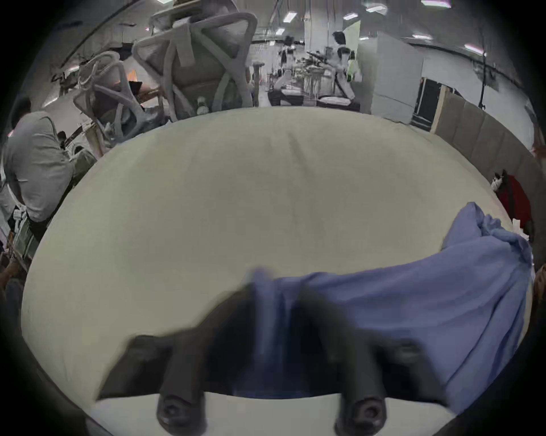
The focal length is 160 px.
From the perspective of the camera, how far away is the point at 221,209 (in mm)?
173

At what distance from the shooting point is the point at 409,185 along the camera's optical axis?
205mm

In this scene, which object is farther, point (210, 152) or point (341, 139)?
point (341, 139)

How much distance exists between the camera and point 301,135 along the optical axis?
1.055 feet

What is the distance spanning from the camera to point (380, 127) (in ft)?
1.46

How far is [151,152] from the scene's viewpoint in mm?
332

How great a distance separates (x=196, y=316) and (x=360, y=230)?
0.17m

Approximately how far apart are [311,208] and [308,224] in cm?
2.3

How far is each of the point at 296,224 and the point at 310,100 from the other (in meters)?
3.72

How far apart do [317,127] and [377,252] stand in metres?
0.36

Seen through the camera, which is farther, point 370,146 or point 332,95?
point 332,95

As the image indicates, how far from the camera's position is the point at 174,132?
43.0cm

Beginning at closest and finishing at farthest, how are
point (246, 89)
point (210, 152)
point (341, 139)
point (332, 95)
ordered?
point (210, 152)
point (341, 139)
point (246, 89)
point (332, 95)

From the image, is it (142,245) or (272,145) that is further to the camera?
(272,145)

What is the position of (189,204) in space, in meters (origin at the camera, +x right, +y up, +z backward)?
(-0.103, 0.018, -0.181)

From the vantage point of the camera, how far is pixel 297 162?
23.6 centimetres

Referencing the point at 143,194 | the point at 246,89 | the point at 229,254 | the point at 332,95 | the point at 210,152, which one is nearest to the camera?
the point at 229,254

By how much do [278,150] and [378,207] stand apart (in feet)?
0.61

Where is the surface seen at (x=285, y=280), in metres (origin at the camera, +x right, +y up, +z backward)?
(0.009, -0.046, -0.115)

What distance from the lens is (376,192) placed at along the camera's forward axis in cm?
19.0

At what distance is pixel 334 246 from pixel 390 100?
3300mm

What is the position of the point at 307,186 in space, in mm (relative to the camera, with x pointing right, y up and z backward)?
(42, 40, -198)

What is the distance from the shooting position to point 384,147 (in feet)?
1.01
